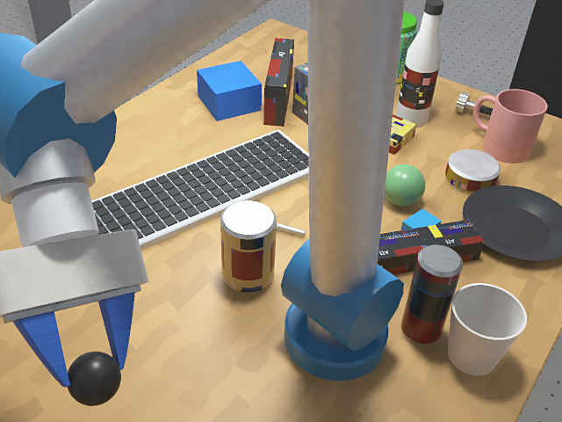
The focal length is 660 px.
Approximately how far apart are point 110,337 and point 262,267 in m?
0.356

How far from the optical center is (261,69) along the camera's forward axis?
1374 millimetres

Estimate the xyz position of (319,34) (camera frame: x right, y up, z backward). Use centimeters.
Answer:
(3.0, 13.9, -52.0)

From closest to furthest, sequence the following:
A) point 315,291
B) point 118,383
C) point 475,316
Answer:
point 118,383, point 315,291, point 475,316

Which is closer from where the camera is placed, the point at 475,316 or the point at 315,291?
the point at 315,291

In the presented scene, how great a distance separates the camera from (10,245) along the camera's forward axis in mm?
958

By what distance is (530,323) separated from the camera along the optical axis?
2.912ft

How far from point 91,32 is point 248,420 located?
1.562 ft

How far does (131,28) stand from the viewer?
477 mm

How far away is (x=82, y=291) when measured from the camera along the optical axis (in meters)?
0.524

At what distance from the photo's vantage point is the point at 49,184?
51.7cm

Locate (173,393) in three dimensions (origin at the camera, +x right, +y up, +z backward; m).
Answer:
(-0.129, -0.218, -0.783)

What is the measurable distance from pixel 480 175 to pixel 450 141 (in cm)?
14.9

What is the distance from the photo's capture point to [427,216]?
3.324ft

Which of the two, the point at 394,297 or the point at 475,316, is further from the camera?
the point at 475,316

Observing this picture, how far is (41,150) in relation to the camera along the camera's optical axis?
20.18 inches

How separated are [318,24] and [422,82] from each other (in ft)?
2.270
